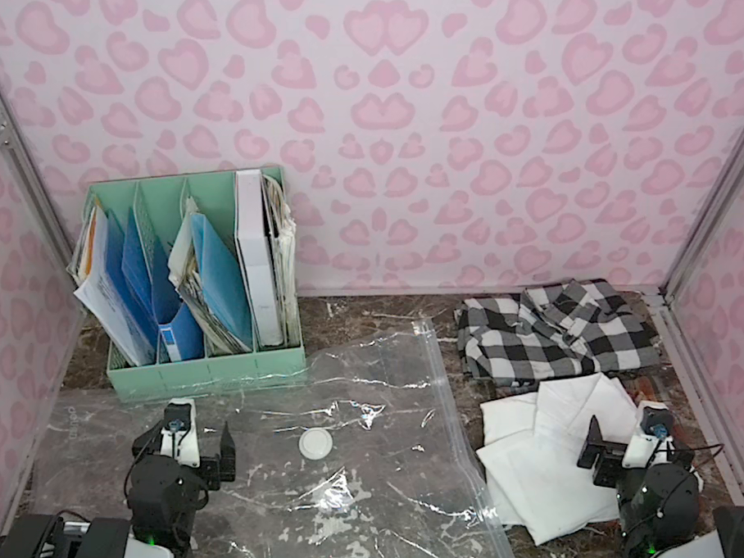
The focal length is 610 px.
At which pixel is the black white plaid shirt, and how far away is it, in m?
(601, 321), 1.143 m
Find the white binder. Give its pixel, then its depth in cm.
(252, 224), 96.5 cm
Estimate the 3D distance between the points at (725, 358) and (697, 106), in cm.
45.1
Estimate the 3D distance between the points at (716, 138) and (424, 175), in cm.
48.2
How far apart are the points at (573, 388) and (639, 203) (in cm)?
38.8
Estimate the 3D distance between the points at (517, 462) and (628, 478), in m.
0.172
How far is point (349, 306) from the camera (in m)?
1.223
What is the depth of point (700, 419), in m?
1.067
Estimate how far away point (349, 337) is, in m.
1.167
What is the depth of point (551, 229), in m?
1.164
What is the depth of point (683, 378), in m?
1.123
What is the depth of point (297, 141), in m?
1.027
